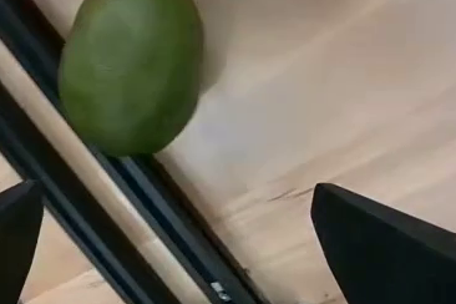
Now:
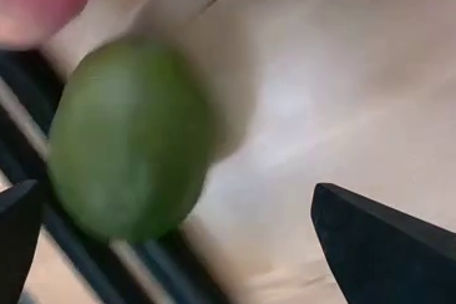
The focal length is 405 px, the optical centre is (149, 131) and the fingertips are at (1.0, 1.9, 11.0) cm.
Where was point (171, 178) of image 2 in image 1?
[172, 97]
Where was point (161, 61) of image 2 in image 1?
out of view
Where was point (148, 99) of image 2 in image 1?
[162, 17]
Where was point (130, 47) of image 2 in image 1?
out of view
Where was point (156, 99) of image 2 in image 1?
[168, 17]
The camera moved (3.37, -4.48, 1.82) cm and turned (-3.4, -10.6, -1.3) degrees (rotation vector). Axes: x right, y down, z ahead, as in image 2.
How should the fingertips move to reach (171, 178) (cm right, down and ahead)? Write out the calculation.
Match in image 1: (172, 97)
Lens distortion: small
Corrected for the turn = (172, 97) rotated by (3.4, 10.6, 1.3) degrees = (250, 73)
Parallax in y = 73 - 178 = -105 px
Pixels from centre = 73 - 131 = -58 px
Depth = (focal length * move down - pixels from centre * move ahead) / parallax = (405 * (-4.48) - (-58) * 1.82) / (-105) = (-1814.4 - (-105.56)) / (-105) = -1708.84 / (-105) = 16.3 cm
Right of the camera = (x - centre x) * depth / focal length = (171 - 149) * 16.3 / 405 = 0.9 cm
Down from the camera = (y - centre y) * depth / focal length = (178 - 131) * 16.3 / 405 = 1.9 cm
From the fingertips = (right, down, depth) - fingertips = (0.9, 1.9, 16.3) - (1.0, 1.9, 11.0) = (-0.1, 0.0, 5.3) cm
Would the fingertips close on that exact spot? no
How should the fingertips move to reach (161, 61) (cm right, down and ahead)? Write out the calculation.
Match in image 1: out of view, so can't triangulate
Estimated depth: about 15.3 cm
Right of the camera = (x - centre x) * depth / focal length = (161 - 149) * 15.3 / 405 = 0.5 cm
Down from the camera = (y - centre y) * depth / focal length = (61 - 131) * 15.3 / 405 = -2.6 cm
From the fingertips = (right, down, depth) - fingertips = (0.5, -2.6, 15.3) - (1.0, 1.9, 11.0) = (-0.5, -4.5, 4.3) cm
Would the fingertips close on that exact spot? no
